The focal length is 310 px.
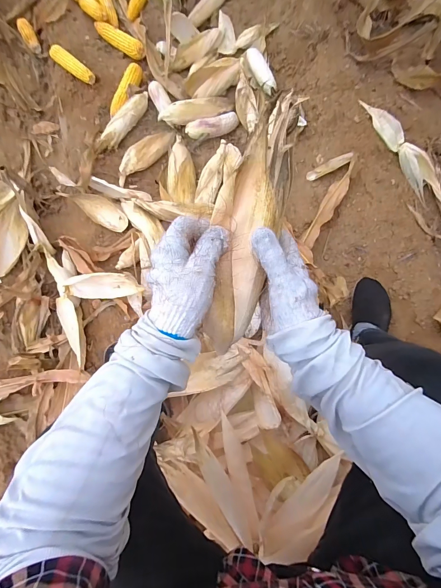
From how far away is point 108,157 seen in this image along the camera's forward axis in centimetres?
99.9

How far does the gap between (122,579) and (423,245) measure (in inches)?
36.52

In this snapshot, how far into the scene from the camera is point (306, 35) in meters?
0.996

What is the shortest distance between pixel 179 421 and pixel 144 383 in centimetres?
49.2

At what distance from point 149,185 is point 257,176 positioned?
0.741m

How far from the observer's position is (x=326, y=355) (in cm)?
32.1

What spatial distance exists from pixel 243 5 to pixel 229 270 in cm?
130.4

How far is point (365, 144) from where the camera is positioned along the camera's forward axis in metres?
0.891

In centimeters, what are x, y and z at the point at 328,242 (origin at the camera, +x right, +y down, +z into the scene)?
(31.6, -15.2, 89.8)

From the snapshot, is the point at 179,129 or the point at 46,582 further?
the point at 179,129

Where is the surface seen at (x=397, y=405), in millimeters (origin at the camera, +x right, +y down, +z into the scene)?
(176, 110, 307)

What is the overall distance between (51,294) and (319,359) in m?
0.881

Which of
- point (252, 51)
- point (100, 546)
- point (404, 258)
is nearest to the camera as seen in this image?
point (100, 546)

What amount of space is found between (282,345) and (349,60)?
1107 millimetres

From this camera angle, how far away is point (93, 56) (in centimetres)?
111.0

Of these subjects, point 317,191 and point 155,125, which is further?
point 155,125

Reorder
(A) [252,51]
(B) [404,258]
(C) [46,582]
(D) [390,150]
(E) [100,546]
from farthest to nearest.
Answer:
(A) [252,51]
(D) [390,150]
(B) [404,258]
(E) [100,546]
(C) [46,582]

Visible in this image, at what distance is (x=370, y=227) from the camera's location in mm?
851

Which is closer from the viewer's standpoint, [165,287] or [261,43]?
[165,287]

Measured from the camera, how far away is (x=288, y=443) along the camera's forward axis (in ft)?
2.265

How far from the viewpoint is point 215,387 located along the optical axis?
775mm

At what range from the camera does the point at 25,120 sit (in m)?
1.081

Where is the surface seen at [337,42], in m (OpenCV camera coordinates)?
(0.389, -0.837, 1.012)
